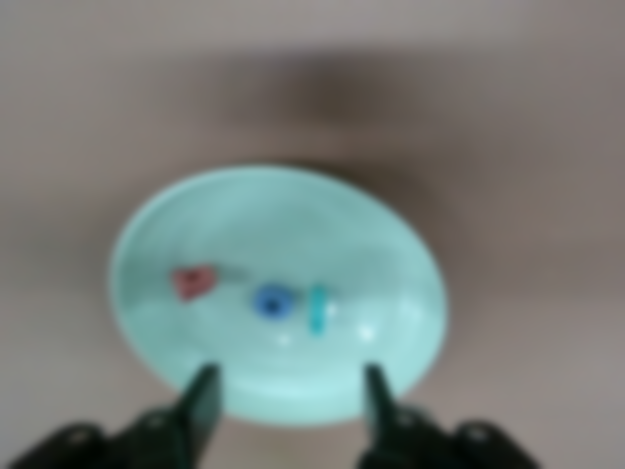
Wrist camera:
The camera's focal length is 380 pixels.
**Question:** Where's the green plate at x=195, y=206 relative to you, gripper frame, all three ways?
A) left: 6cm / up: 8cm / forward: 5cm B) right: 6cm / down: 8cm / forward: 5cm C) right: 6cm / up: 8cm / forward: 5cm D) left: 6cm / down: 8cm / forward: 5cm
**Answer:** A

